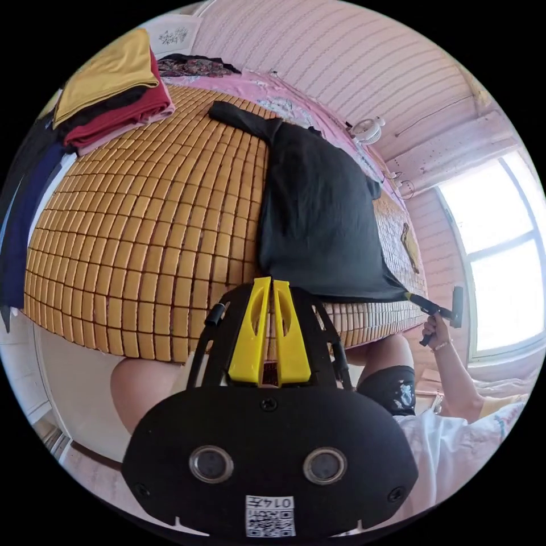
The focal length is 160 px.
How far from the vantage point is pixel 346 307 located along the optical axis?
0.348 m

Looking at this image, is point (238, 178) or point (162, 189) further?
point (238, 178)

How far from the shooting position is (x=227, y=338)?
74 millimetres

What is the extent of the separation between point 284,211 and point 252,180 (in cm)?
10.0

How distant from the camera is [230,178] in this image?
0.274 metres

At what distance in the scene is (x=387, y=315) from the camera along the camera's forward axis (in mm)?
448

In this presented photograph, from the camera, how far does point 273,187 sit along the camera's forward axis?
1.020ft

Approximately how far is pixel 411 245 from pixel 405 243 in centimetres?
12.3

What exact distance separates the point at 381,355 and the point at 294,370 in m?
0.536

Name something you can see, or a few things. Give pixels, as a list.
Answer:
- black long sleeve (318, 215)

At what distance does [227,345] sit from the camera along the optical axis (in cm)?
7.0

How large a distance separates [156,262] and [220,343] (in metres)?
0.194

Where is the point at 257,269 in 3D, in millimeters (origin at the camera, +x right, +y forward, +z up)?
(-31, 268, 15)

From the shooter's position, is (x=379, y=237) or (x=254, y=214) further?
(x=379, y=237)

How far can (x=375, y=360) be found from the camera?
42.1 centimetres

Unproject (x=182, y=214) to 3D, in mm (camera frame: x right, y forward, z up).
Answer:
(-151, 219, 102)

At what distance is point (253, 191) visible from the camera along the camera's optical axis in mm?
294

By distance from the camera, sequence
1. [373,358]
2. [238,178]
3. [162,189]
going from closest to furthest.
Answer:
[162,189], [238,178], [373,358]
